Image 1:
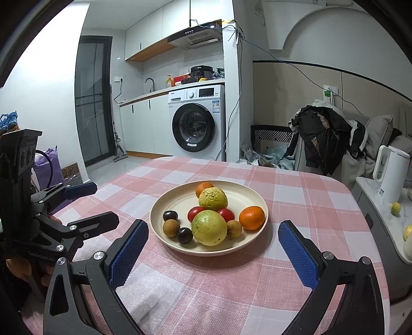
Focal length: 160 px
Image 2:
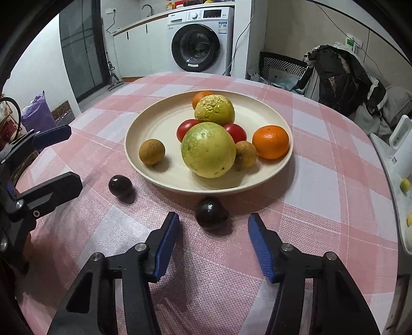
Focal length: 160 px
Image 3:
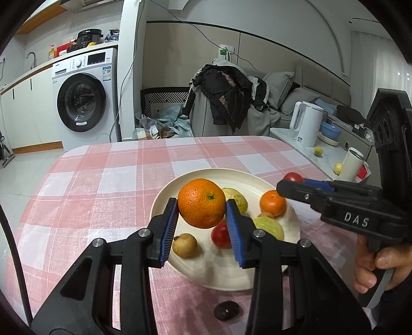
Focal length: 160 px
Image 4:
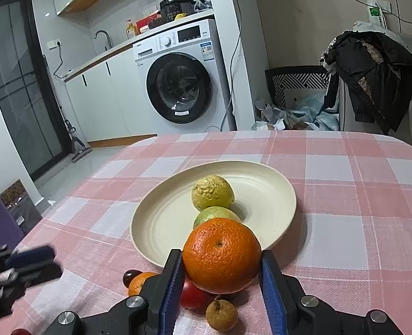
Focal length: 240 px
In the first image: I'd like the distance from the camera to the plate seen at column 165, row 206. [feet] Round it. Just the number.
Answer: 1
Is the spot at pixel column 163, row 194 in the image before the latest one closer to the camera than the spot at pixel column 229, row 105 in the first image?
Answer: yes
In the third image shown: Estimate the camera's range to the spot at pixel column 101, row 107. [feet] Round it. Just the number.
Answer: 3
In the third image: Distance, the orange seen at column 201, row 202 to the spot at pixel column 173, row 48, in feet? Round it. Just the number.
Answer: 6
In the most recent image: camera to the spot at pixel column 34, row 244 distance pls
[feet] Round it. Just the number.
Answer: 1
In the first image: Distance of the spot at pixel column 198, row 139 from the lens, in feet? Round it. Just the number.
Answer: 5
